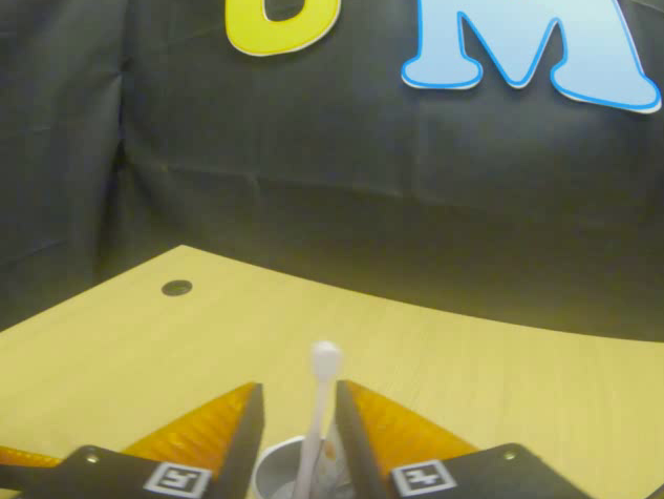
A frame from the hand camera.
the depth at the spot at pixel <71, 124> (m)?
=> 0.630 metres.
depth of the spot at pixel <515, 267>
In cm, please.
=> 43.2 centimetres.
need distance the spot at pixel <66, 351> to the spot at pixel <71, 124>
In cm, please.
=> 68.0 centimetres.
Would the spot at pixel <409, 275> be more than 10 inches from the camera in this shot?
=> Yes.
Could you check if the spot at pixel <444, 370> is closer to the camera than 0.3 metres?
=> No.
